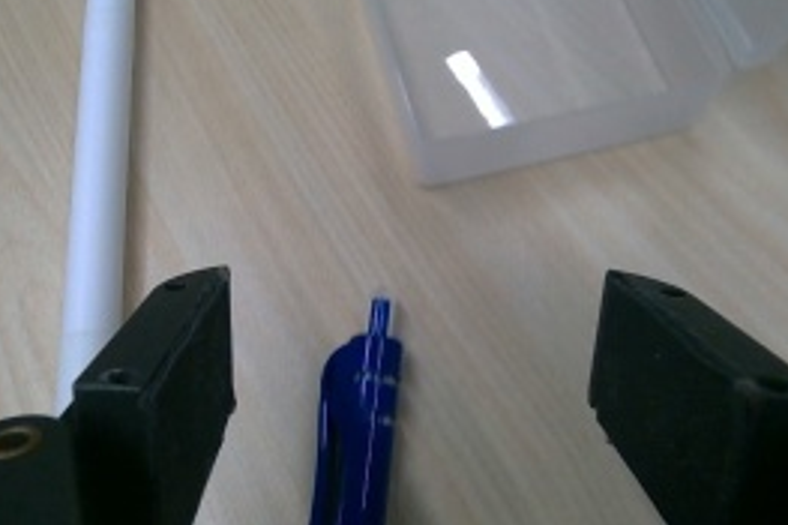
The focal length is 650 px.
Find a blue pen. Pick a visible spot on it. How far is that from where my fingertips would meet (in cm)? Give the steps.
Where the fingertips would meet: at (401, 302), depth ≈ 11.2 cm
Blue pen: at (361, 370), depth ≈ 13.3 cm
Forward = object depth - fingertip depth = 13.3 - 11.2 = 2.1 cm
Right of the fingertips ≈ -0.7 cm
Down from the fingertips ≈ 1.5 cm
Straight-line distance = √(forward² + right² + down²) = √(2.1² + (-0.7)² + 1.5²) = 2.7 cm
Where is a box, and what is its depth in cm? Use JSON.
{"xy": [567, 16], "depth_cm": 17.5}
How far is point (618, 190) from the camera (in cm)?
15.4
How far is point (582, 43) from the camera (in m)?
0.171
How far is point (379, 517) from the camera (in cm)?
12.3
